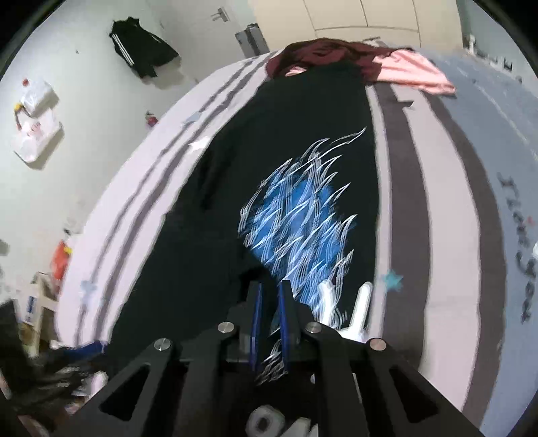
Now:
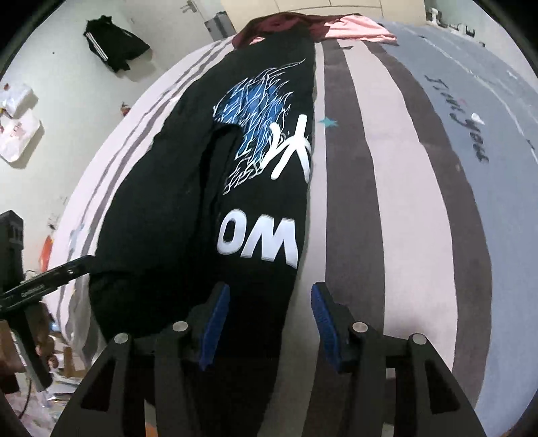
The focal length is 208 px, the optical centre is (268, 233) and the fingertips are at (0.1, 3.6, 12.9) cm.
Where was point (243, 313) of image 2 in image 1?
out of view
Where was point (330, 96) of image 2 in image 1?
[396, 225]
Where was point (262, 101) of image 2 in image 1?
[309, 216]
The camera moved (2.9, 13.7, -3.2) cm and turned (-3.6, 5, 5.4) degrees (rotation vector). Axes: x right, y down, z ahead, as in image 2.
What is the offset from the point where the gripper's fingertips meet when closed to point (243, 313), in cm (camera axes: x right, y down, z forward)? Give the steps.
Match in image 1: out of view, so can't triangulate
Depth ≈ 12.7 cm
Right of the camera ≈ -1.6 cm
Down from the camera ≈ 5.2 cm
Offset = (right, down, depth) − fingertips = (-1.6, 5.2, 12.7) − (0.1, 3.6, 12.9) = (-1.7, 1.6, -0.2) cm
Would closing now pinch that exact spot? maybe
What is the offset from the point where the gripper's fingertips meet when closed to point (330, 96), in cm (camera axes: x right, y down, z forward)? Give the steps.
Match in image 1: (396, 225)
Lens distortion: too large to triangulate
Depth ≈ 21.2 cm
Right of the camera ≈ 7.8 cm
Down from the camera ≈ -17.2 cm
Offset = (right, down, depth) − fingertips = (7.8, -17.2, 21.2) − (0.1, 3.6, 12.9) = (7.7, -20.8, 8.3) cm
Would closing now pinch that exact spot? no
